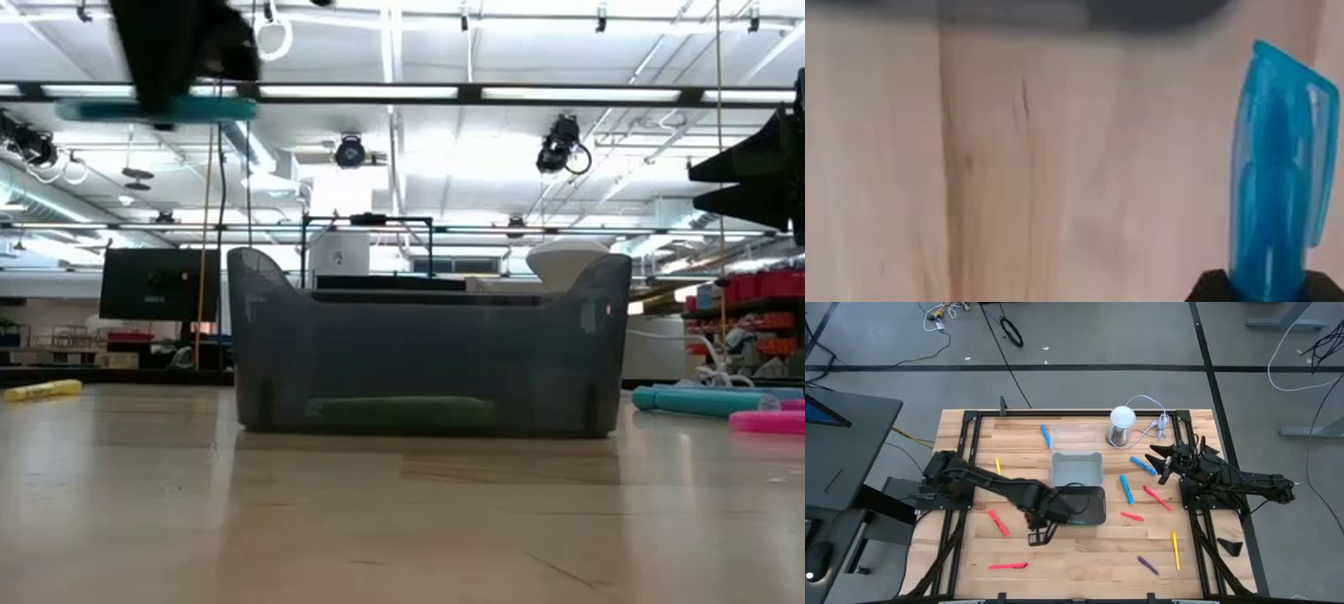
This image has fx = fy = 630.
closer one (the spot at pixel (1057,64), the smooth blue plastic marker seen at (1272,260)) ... the smooth blue plastic marker seen at (1272,260)
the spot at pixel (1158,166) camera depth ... 10 inches
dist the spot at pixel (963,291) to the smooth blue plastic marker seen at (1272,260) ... 8 inches
